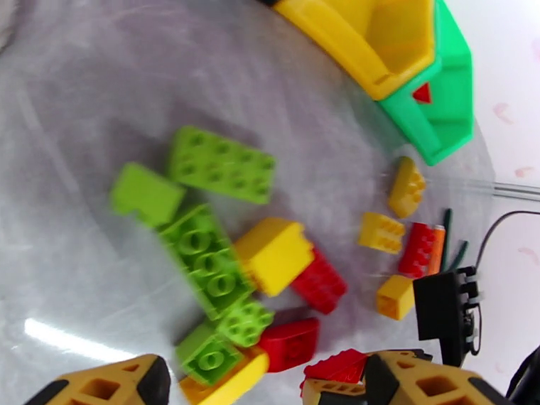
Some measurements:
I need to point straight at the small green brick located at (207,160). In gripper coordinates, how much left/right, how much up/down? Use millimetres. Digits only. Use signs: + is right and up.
(-36, 41)

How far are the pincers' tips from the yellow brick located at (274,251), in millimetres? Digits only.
95

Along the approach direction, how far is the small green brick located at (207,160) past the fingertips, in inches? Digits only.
3.9

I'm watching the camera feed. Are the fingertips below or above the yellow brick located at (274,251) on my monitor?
below

